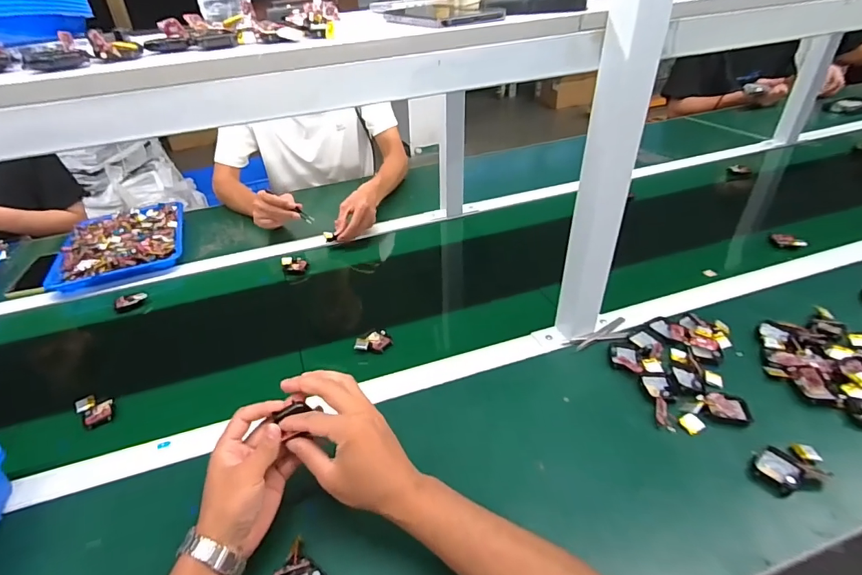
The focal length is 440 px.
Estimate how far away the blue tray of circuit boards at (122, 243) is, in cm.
98.3
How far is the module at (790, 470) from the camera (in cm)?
46.1
